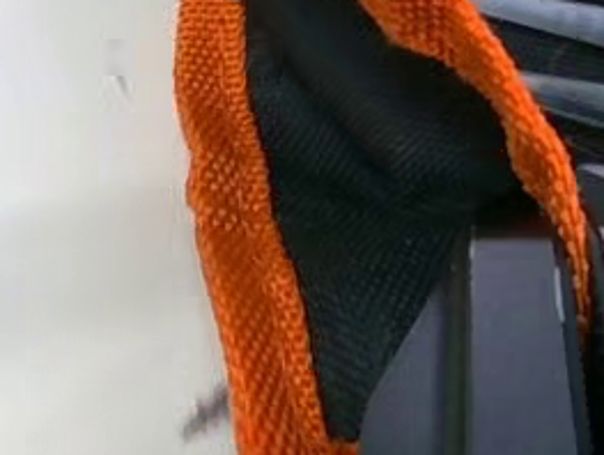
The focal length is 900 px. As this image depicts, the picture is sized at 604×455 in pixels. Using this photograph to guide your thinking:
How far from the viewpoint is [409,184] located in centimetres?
10.7

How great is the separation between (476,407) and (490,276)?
12mm

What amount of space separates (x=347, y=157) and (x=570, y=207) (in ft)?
0.13

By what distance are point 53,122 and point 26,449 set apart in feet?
0.14

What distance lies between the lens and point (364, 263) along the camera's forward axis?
106mm

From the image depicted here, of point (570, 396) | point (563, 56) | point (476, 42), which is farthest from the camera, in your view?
point (563, 56)

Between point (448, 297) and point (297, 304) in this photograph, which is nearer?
point (448, 297)

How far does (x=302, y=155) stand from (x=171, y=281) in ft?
0.07

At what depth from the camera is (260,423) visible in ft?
0.33

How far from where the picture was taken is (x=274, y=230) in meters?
0.11

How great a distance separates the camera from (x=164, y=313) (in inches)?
4.45

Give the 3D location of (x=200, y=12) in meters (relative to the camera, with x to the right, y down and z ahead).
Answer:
(-0.014, -0.030, 0.126)

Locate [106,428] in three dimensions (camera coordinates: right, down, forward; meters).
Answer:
(-0.021, 0.022, 0.106)

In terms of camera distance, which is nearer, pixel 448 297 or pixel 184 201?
pixel 448 297

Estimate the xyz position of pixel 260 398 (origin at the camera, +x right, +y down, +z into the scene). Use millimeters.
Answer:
(-4, 18, 100)

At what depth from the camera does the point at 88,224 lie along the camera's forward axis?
0.389ft

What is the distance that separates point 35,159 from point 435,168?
0.05m

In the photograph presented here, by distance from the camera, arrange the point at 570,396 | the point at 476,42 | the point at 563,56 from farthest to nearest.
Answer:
the point at 563,56
the point at 476,42
the point at 570,396

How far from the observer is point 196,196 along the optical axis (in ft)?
0.38

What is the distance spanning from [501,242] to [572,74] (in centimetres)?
6.0

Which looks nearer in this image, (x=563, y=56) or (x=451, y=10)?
(x=451, y=10)

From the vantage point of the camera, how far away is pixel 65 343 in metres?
0.11

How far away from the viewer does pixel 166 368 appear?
0.359ft
